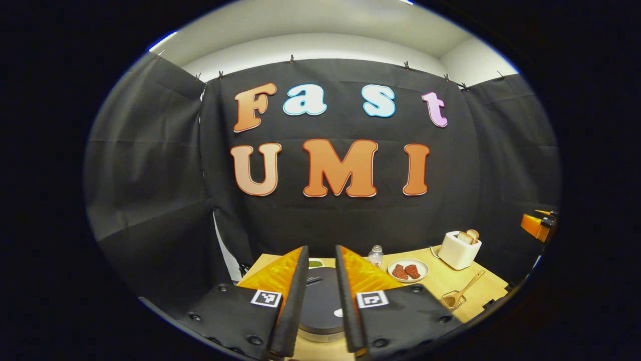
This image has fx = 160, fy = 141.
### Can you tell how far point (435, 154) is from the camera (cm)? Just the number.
70.6

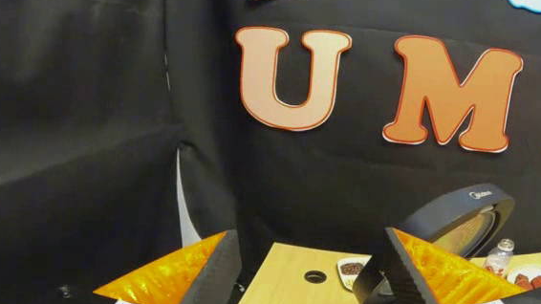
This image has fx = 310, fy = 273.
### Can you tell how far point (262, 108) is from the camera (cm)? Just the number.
84.8

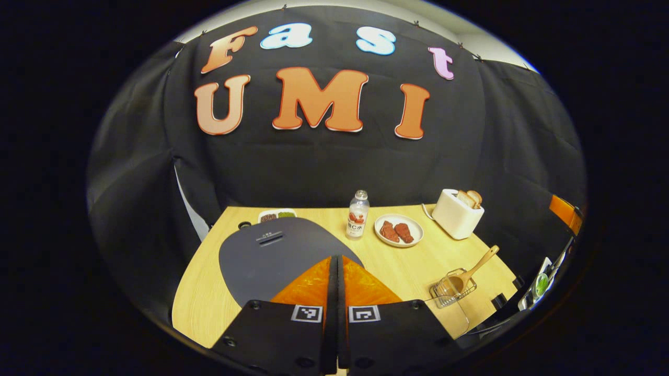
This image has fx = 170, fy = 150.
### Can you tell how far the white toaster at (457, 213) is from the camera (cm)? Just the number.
51.1

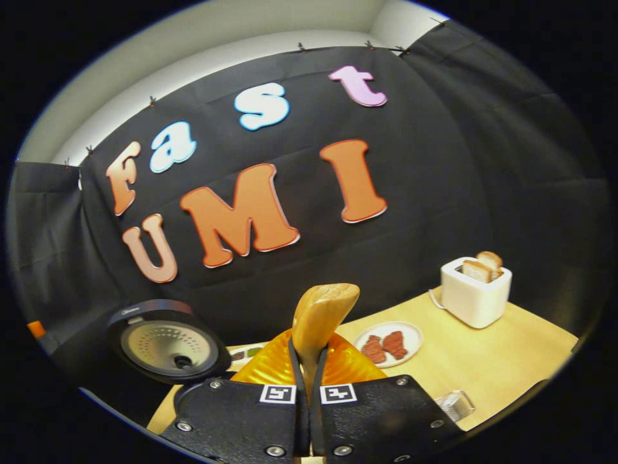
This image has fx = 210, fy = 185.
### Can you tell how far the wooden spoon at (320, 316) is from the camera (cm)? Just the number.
9.7

